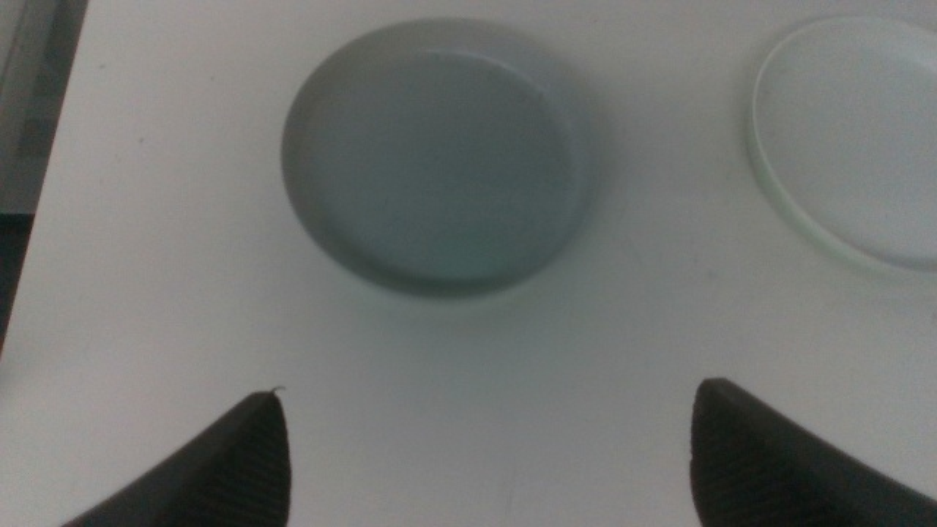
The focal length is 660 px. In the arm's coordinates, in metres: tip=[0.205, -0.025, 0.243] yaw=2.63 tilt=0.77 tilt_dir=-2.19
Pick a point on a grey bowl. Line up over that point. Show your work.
Grey bowl: at (438, 154)
Going straight down, the gripper lands at: (444, 493)
Offset right in the image ≈ 0.001 m
Offset up in the image ≈ 0.191 m
Image right, in the arm's axes = (cos(yaw), sin(yaw)) = (cos(2.63), sin(2.63)) = (-0.872, 0.490)
Image up, in the arm's axes = (-sin(yaw), cos(yaw)) = (-0.490, -0.872)
Move = offset right * image right + offset up * image up = 0.001 * (-0.872, 0.490) + 0.191 * (-0.490, -0.872) = (-0.094, -0.166) m
Target = tip + move = (0.205, -0.025) + (-0.094, -0.166) = (0.111, -0.191) m
Length of the move = sqrt((-0.094)^2 + (-0.166)^2) = 0.191 m
Lined up before the move (within 0.02 m)? 0.191 >= 0.02, so no
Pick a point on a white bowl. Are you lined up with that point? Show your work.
White bowl: at (858, 132)
Going straight down, the gripper lands at: (444, 493)
Offset right in the image ≈ 0.269 m
Offset up in the image ≈ 0.209 m
Image right, in the arm's axes = (cos(yaw), sin(yaw)) = (cos(2.63), sin(2.63)) = (-0.872, 0.490)
Image up, in the arm's axes = (-sin(yaw), cos(yaw)) = (-0.490, -0.872)
Move = offset right * image right + offset up * image up = 0.269 * (-0.872, 0.490) + 0.209 * (-0.490, -0.872) = (-0.337, -0.050) m
Target = tip + move = (0.205, -0.025) + (-0.337, -0.050) = (-0.132, -0.075) m
Length of the move = sqrt((-0.337)^2 + (-0.050)^2) = 0.341 m
Lined up (within 0.02 m)? 0.341 >= 0.02, so no
